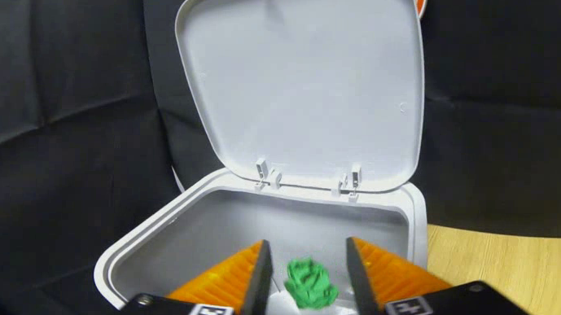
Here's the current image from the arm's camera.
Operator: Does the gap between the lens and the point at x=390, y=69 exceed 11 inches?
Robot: no
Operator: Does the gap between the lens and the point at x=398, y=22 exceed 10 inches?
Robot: no
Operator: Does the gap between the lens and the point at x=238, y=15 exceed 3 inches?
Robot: yes
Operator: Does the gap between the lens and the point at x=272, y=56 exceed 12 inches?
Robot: no
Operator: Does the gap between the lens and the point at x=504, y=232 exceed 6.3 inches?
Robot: yes
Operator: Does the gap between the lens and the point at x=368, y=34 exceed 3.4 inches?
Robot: yes
